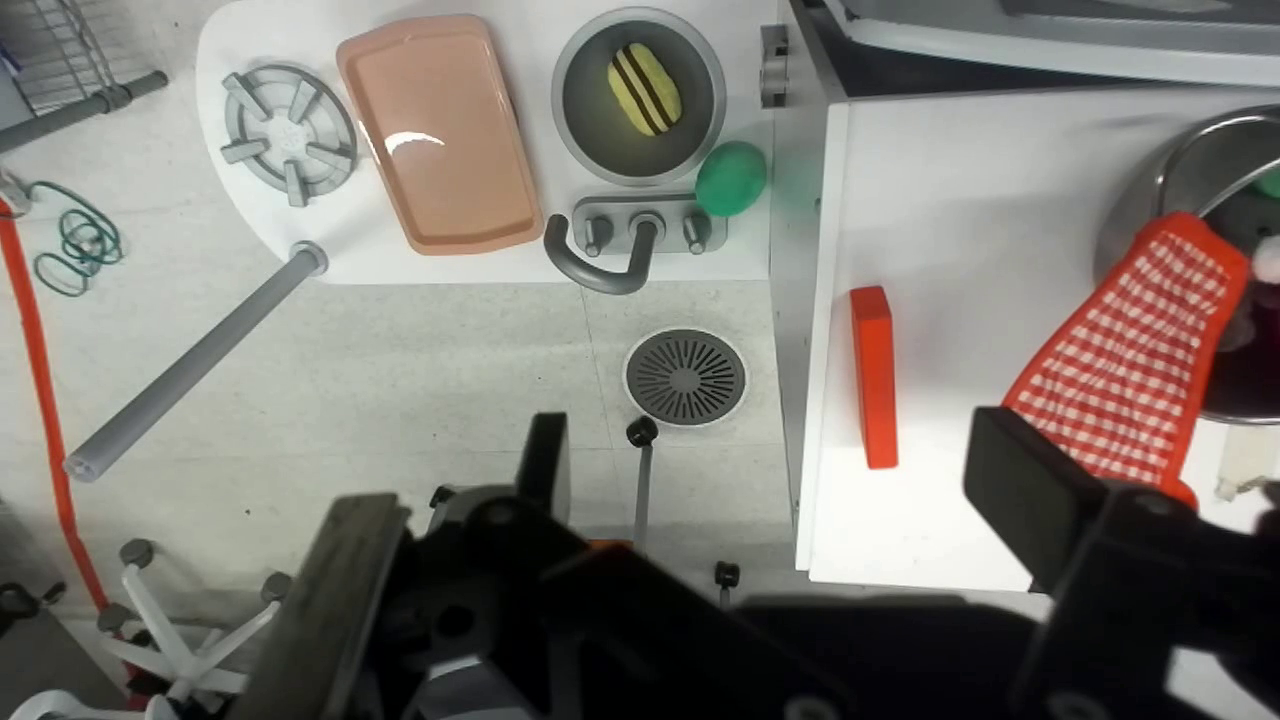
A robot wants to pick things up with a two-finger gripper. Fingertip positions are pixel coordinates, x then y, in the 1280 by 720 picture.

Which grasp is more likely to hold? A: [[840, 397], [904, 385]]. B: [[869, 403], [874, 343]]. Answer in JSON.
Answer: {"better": "A", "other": "too_narrow"}

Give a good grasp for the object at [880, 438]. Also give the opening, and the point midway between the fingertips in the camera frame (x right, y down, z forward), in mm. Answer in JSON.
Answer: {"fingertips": [[834, 377], [910, 369]], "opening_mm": 37, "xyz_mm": [117, 7, 368]}

